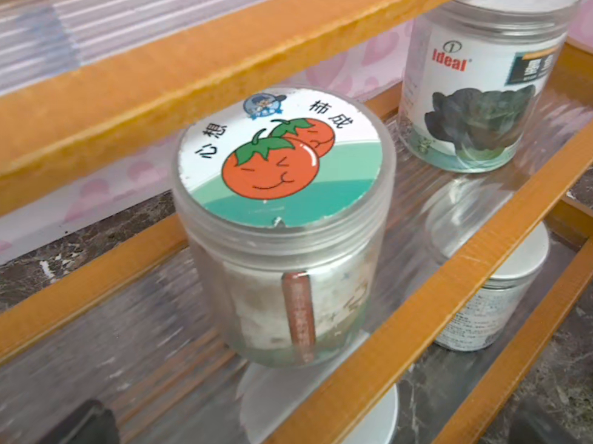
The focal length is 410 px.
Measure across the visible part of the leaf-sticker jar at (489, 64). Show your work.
Actual span ≈ 8.0 cm
Edge pixels: (413, 29), (542, 88)
Span in pixels = √((542 - 413)² + (88 - 29)²) = 142 px
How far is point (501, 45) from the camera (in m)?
0.209
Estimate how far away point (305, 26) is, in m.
0.095
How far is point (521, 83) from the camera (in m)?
0.225
